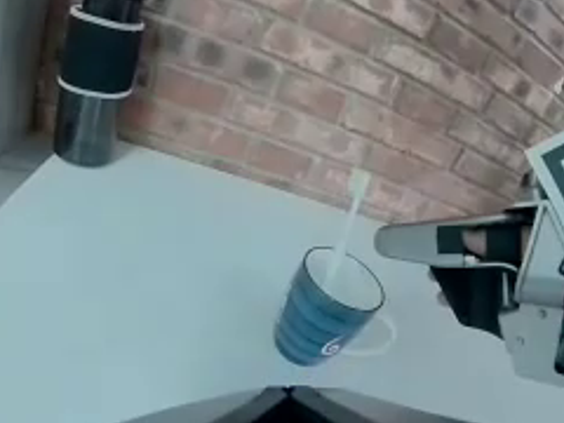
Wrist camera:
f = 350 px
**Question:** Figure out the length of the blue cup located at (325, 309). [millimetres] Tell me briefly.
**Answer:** 111 millimeters, roughly.

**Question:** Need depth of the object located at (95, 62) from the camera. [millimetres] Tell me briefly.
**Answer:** Roughly 350 millimeters.

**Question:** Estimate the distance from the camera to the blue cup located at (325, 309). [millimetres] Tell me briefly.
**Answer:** It's about 265 millimeters away.

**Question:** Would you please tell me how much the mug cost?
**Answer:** Can't tell from the photo.

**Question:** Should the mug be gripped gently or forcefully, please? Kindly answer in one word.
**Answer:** Gently

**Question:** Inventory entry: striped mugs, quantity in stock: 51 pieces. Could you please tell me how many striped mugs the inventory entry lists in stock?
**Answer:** The entry lists 51 pieces in stock.

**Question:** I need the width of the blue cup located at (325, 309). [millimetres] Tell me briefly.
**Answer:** My estimate is 63 millimeters.

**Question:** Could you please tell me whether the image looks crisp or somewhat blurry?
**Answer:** Somewhat blurry.

